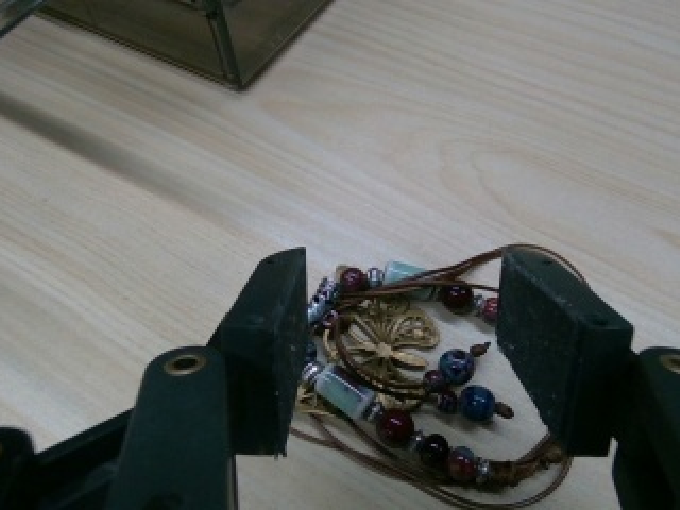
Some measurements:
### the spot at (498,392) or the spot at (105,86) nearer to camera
the spot at (498,392)

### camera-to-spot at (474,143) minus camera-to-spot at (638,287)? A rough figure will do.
3 centimeters

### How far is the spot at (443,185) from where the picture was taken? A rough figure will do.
17 centimeters

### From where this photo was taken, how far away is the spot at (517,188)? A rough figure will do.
17 centimeters

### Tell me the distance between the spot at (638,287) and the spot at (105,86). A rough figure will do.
22 centimeters

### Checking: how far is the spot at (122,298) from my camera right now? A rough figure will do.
15 centimeters

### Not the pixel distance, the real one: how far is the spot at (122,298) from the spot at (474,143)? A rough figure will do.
14 centimeters

